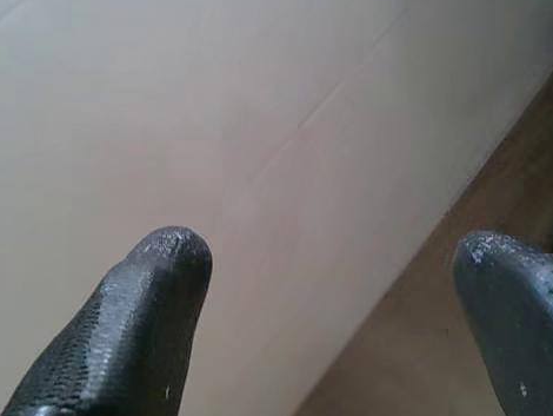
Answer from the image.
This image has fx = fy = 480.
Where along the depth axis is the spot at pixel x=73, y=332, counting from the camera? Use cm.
6.6 cm or so.

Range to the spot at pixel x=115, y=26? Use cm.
Its depth is about 30.8 cm.

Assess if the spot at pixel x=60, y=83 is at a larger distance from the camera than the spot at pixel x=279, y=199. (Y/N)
N.

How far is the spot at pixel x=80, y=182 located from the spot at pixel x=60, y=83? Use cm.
7.2 cm or so.

